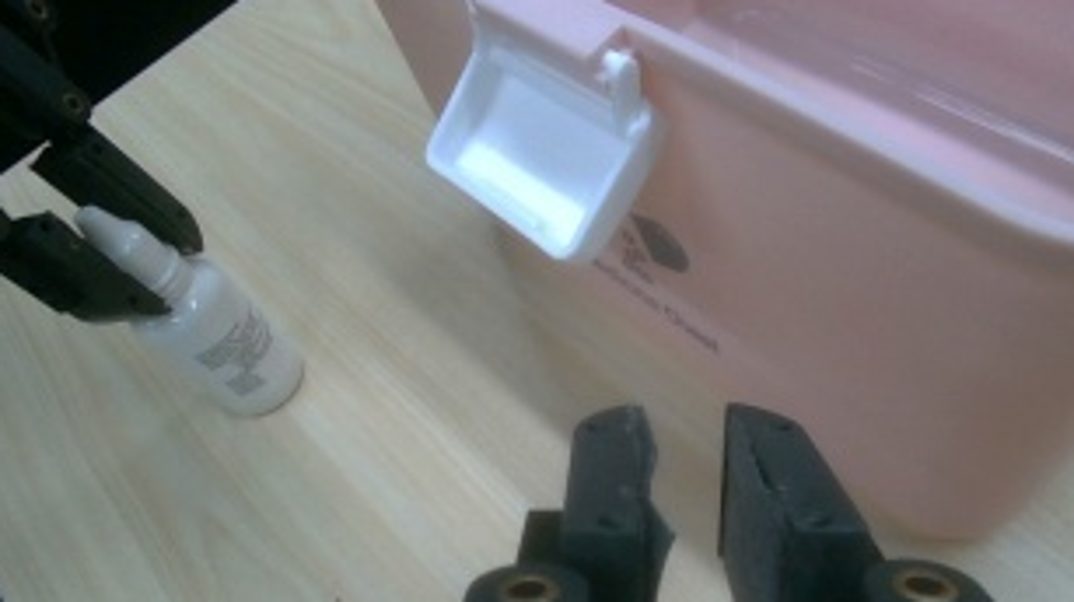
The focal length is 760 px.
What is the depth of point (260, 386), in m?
0.25
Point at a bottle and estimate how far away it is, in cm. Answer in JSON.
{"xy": [211, 337], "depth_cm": 23.1}
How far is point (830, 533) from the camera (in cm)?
7.3
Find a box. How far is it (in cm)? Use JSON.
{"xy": [925, 197], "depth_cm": 9.8}
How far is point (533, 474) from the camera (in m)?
0.24
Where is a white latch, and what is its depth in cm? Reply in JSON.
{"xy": [543, 145], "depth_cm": 14.4}
